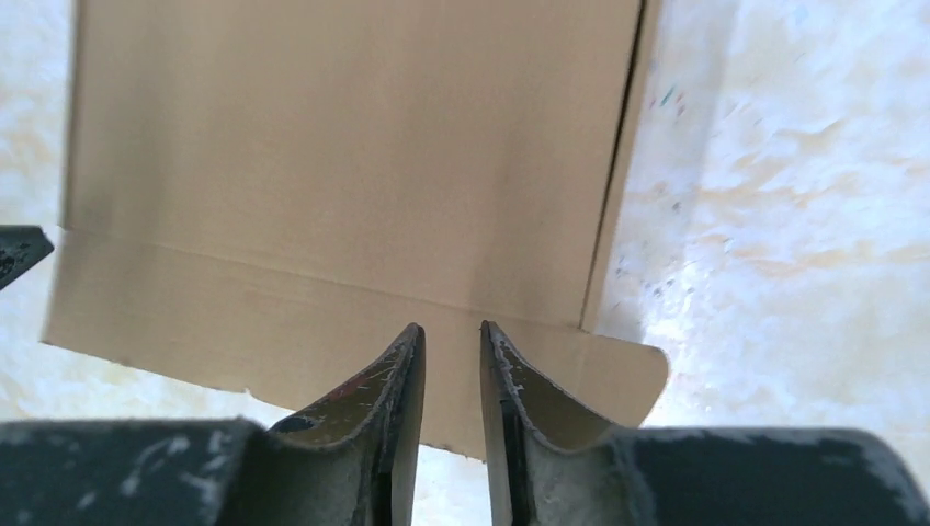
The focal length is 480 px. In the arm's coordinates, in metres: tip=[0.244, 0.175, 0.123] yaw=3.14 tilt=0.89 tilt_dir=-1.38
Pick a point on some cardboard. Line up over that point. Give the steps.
Cardboard: at (340, 183)
Spot straight below the gripper: (477, 317)
Offset right in the picture ≈ -0.058 m
Offset up in the picture ≈ 0.055 m
Picture right, in the arm's axes = (cos(yaw), sin(yaw)) = (cos(3.14), sin(3.14)) = (-1.000, 0.002)
Picture up, in the arm's axes = (-sin(yaw), cos(yaw)) = (-0.002, -1.000)
Move = offset right · picture right + offset up · picture up = -0.058 · (-1.000, 0.002) + 0.055 · (-0.002, -1.000) = (0.058, -0.055) m
Target = tip + move = (0.244, 0.175) + (0.058, -0.055) = (0.302, 0.120) m
Length of the move = √(0.058² + (-0.055)²) = 0.080 m
Lined up already (within 0.02 m)? 0.080 ≥ 0.02, so no
